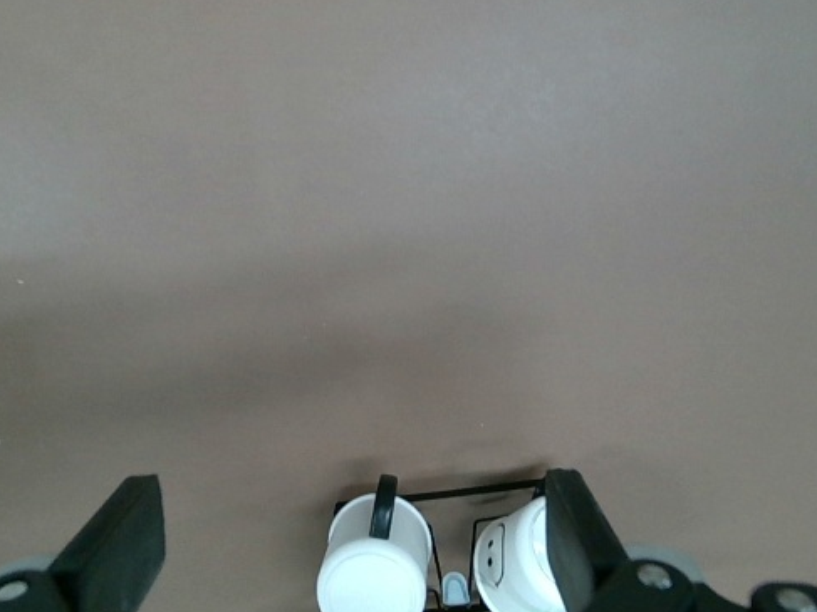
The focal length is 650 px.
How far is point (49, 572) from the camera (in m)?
0.115
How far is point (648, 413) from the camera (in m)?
0.633
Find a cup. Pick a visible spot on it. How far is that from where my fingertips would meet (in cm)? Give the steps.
Where the fingertips would meet: at (355, 483), depth ≈ 16.4 cm
Cup: at (373, 572), depth ≈ 50.2 cm
Forward = object depth - fingertip depth = 50.2 - 16.4 = 33.8 cm
Right of the fingertips ≈ -0.9 cm
Down from the fingertips ≈ 19.3 cm
Distance = √(forward² + right² + down²) = √(33.8² + (-0.9)² + 19.3²) = 38.9 cm
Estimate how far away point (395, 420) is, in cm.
64.5
